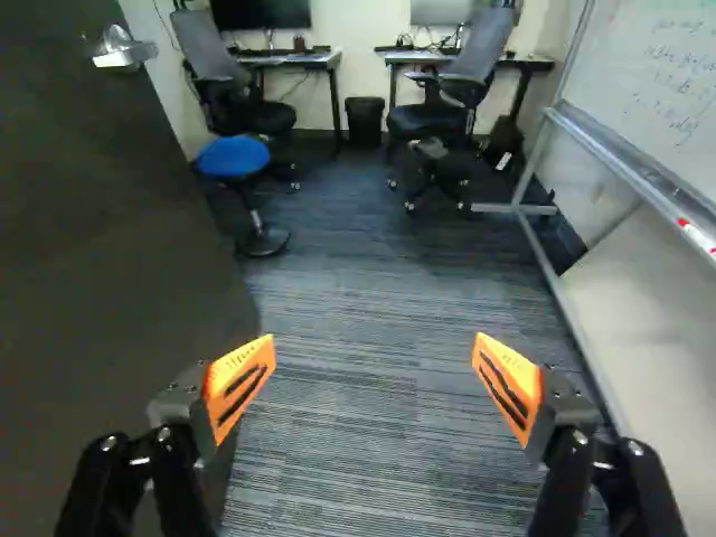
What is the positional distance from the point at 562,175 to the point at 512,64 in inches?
36.22

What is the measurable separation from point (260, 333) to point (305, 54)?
7.565ft

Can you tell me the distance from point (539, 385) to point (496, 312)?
4.127 ft

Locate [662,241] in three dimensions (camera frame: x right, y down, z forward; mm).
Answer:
(988, -128, 870)

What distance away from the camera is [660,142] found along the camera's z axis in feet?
2.455

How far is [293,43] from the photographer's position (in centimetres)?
229.2

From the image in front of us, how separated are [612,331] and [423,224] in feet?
3.627

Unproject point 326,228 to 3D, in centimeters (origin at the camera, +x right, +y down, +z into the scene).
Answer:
(-27.7, -33.1, 175.1)

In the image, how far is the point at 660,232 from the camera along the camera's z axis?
885mm

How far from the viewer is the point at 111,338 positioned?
18.17 inches

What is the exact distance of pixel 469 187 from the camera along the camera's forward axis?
2120 mm

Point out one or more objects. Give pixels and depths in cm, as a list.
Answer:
- whiteboard [638,73]: 82.2 cm
- dark door [106,256]: 46.4 cm

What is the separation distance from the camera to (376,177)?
7.340 ft

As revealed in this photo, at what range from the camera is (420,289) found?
1376 millimetres

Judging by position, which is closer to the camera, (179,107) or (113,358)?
(113,358)

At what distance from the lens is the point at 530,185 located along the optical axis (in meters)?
2.100

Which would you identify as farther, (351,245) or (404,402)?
(351,245)

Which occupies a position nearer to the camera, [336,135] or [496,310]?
[496,310]
